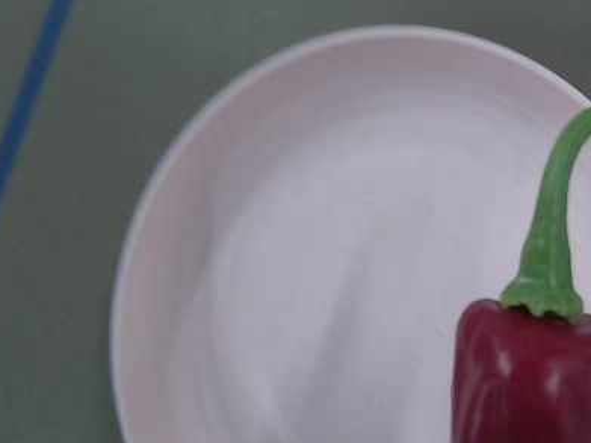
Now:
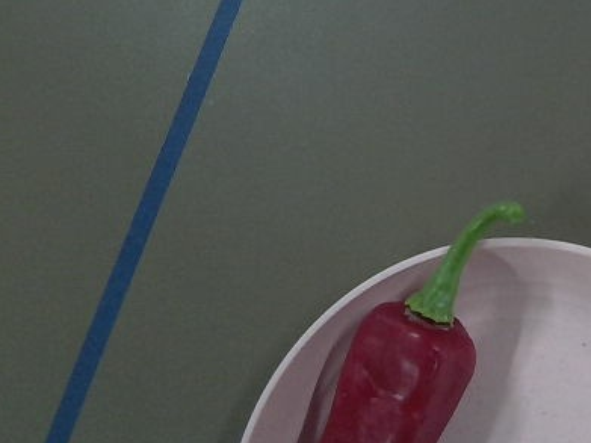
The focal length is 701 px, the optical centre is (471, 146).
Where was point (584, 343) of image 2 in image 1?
[469, 145]
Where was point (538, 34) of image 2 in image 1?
out of view
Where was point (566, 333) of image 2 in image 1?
[452, 136]
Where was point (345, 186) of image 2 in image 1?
[245, 9]
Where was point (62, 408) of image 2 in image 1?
out of view
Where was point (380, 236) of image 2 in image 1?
[278, 55]
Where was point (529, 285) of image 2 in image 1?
[416, 87]
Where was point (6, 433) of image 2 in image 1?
out of view
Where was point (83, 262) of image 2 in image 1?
out of view
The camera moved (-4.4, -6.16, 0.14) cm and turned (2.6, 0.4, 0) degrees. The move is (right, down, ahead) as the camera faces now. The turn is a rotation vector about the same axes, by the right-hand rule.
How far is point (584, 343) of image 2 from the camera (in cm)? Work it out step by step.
Same point in image 1: (469, 145)
Lens distortion: small
Corrected for the turn = (469, 145) rotated by (-2.6, -0.4, 0) degrees = (464, 177)
Disparity in y = 177 − 343 = -166 px
Pixels from centre = 177 − 146 = 31 px
Depth = (focal length × move down − pixels from centre × move ahead) ÷ disparity = (701 × (-6.16) − 31 × 0.14) ÷ (-166) = (-4318.16 − 4.34) ÷ (-166) = -4322.5 ÷ (-166) = 26.0 cm
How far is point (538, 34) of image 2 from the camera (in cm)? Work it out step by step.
Same point in image 1: out of view, so can't triangulate
Estimated depth ≈ 29.7 cm
